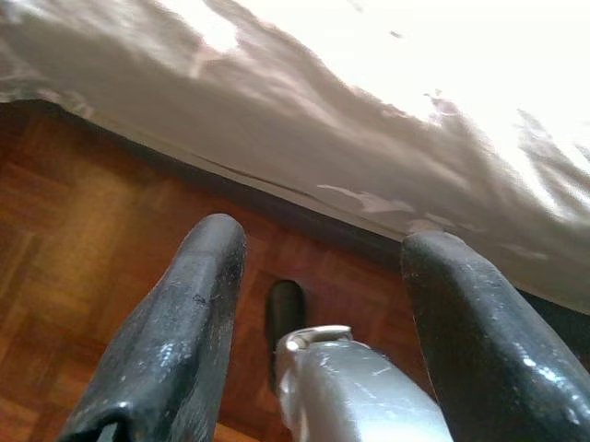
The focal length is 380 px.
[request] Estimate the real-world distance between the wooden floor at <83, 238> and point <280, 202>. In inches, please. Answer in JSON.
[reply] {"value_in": 16.6}
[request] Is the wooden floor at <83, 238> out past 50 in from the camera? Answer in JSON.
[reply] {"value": false}
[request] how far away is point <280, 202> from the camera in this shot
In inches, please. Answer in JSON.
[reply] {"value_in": 18.3}
